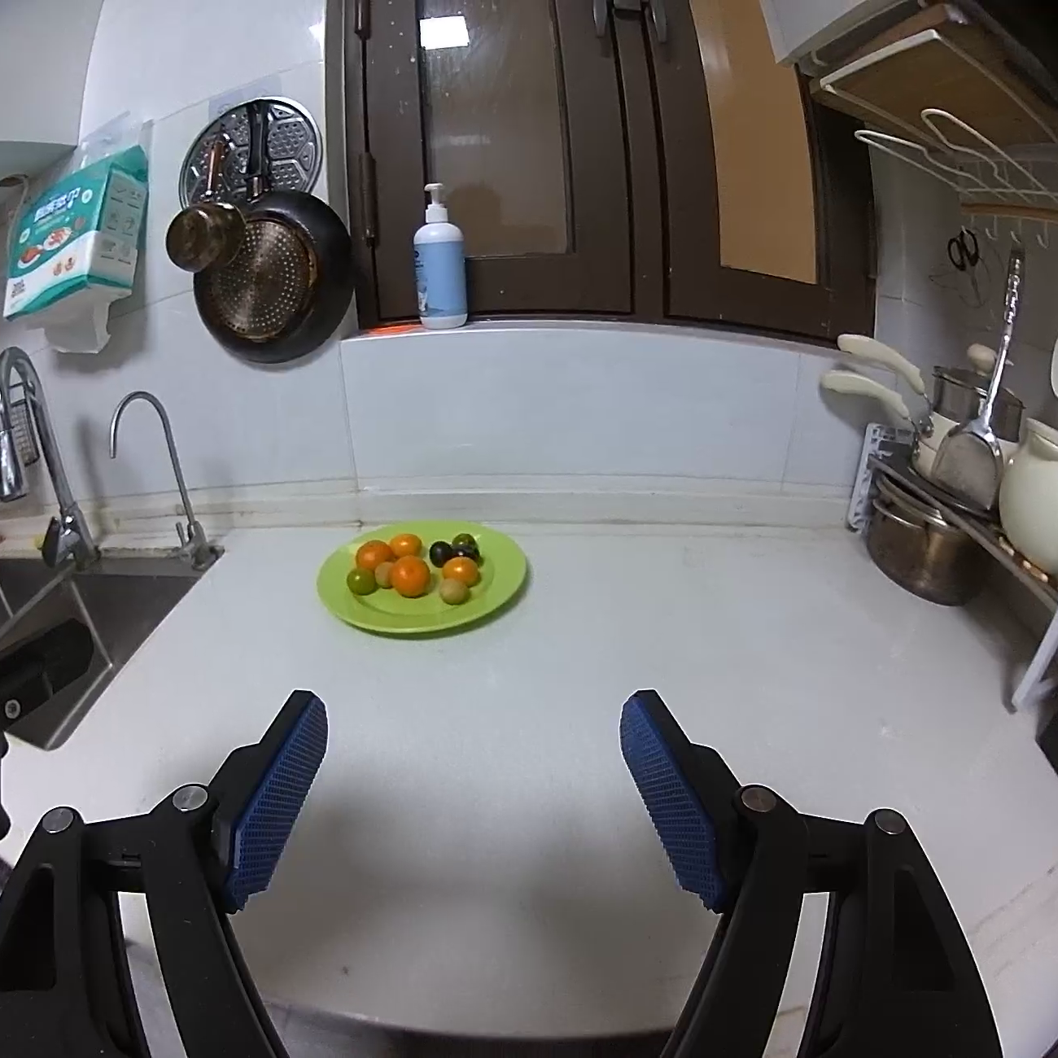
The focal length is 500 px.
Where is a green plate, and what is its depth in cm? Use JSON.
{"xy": [382, 611], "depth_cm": 47.6}
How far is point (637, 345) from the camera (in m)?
0.53
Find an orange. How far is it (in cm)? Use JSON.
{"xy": [409, 574], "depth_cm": 48.3}
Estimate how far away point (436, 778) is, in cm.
31.5
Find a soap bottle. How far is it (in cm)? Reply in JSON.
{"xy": [436, 247], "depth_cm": 49.5}
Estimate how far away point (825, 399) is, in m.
0.52
